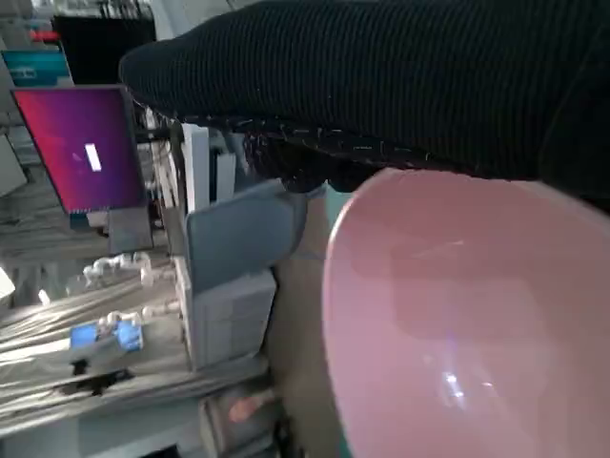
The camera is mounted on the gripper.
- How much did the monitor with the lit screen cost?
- The photo can't tell us what the monitor cost.
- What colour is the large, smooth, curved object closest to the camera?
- It is pink.
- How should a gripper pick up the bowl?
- Grip it gently by the rim.
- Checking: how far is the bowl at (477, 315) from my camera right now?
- Approx. 21.8 cm
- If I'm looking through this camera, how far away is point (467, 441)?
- Approx. 21.4 cm
